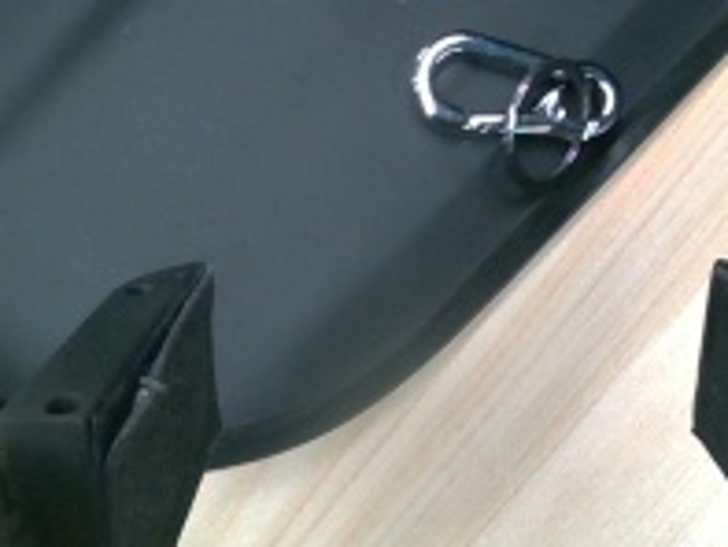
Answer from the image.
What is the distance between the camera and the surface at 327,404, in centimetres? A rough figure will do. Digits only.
18

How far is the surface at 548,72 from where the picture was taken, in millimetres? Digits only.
183

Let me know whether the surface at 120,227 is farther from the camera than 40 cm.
No.

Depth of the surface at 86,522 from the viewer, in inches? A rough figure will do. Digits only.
3

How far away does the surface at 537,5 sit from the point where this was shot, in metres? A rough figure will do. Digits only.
0.19

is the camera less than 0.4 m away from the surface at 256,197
Yes.

